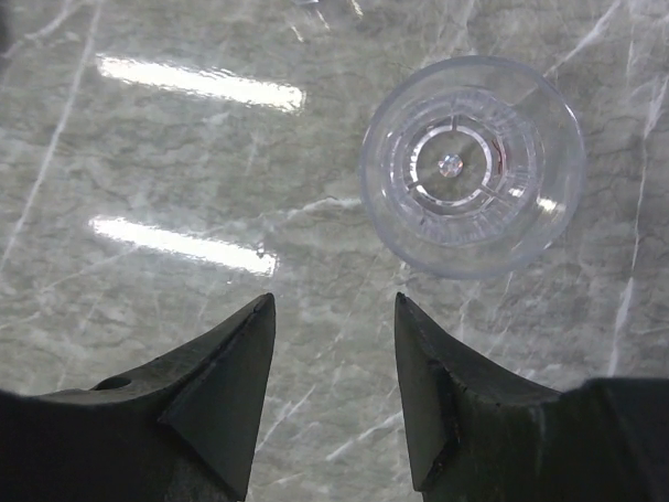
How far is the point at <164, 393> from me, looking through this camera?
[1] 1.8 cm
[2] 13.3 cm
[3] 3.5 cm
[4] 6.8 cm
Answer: [4]
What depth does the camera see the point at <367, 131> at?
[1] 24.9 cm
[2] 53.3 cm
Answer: [1]
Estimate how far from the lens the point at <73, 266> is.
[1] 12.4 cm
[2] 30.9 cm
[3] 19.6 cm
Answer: [2]
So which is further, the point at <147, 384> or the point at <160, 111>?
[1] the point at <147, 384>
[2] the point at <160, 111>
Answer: [2]
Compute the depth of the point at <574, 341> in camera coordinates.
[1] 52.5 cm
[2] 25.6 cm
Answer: [2]
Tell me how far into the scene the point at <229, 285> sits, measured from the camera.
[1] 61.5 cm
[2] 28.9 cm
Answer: [2]
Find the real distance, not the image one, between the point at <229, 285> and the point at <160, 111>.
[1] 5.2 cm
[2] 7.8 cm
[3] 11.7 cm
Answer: [3]
